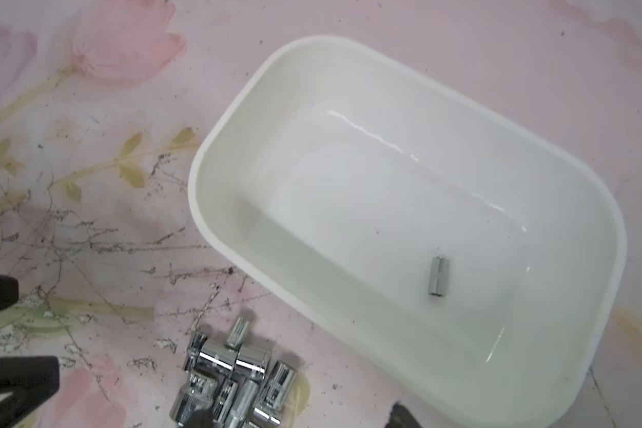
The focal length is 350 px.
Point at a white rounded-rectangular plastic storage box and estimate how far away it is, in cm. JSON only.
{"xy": [356, 172], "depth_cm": 28.0}
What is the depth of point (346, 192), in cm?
27.5
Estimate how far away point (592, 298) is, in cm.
19.5
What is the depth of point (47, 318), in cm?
25.8
